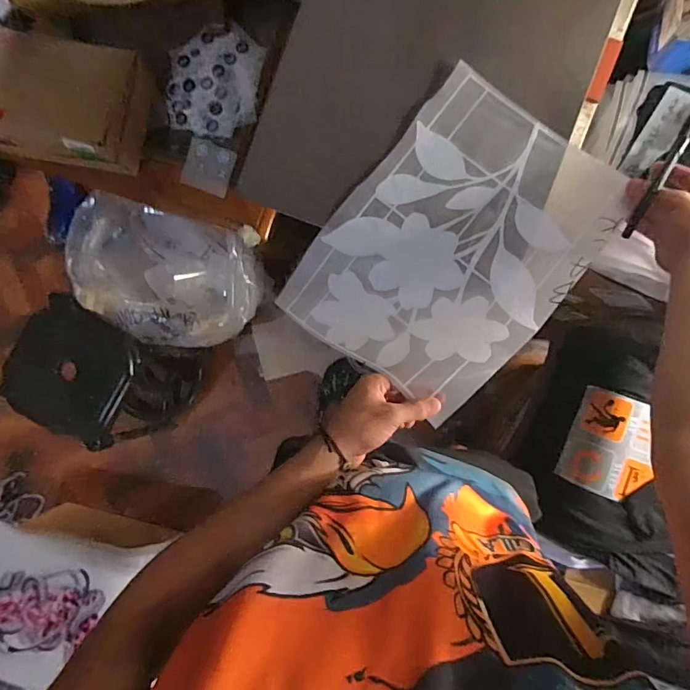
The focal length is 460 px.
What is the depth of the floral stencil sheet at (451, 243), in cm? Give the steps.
Endpoints: (547, 126), (366, 366)
Physical span ~ 36.2 cm
Apparent span = sqrt((547 - 366)**2 + (366 - 126)**2) = 301 px
Depth = focal length * physical span / apparent span = 460 * 36.2 / 301 = 55.3 cm
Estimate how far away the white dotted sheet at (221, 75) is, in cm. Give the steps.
Endpoints: (216, 25), (216, 139)
Physical span ~ 22.3 cm
Apparent span = 139 - 25 = 114 px
Depth = focal length * physical span / apparent span = 460 * 22.3 / 114 = 90.0 cm
